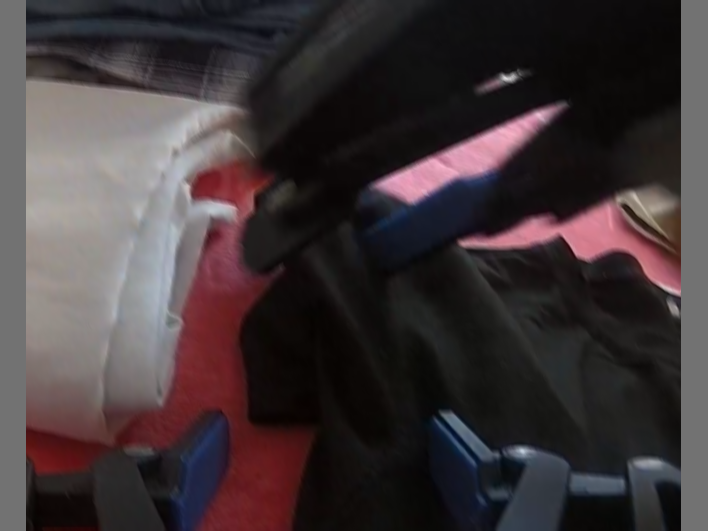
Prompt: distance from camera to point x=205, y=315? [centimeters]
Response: 19.5

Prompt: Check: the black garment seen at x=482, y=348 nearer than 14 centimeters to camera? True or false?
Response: False.

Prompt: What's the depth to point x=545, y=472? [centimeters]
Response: 9.1

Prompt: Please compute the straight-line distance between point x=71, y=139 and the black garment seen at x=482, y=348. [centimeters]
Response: 15.9

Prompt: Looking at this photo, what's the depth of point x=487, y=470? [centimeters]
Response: 10.1

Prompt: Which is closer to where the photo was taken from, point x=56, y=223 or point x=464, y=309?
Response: point x=56, y=223

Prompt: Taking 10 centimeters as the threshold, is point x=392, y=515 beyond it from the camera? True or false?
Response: True.

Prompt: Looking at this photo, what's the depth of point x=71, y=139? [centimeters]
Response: 18.3

